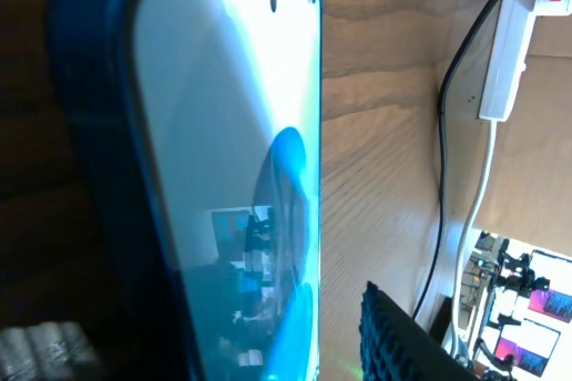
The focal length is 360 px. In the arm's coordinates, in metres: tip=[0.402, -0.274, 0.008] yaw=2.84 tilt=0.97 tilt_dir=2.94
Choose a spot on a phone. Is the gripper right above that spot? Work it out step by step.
Phone: pixel (186, 58)
Where the gripper would land: (273, 300)
Gap right in the picture ≈ -0.020 m
Gap up in the picture ≈ 0.063 m
Picture right, in the arm's axes = (cos(yaw), sin(yaw)) = (cos(2.84), sin(2.84)) = (-0.955, 0.297)
Picture up, in the arm's axes = (-sin(yaw), cos(yaw)) = (-0.297, -0.955)
Move = gap right × picture right + gap up × picture up = -0.020 × (-0.955, 0.297) + 0.063 × (-0.297, -0.955) = (0.000, -0.066) m
New position = tip + move = (0.402, -0.274) + (0.000, -0.066) = (0.402, -0.340) m
Distance to move = √(0.000² + (-0.066)²) = 0.066 m
Lined up (within 0.02 m)? 0.066 ≥ 0.02, so no
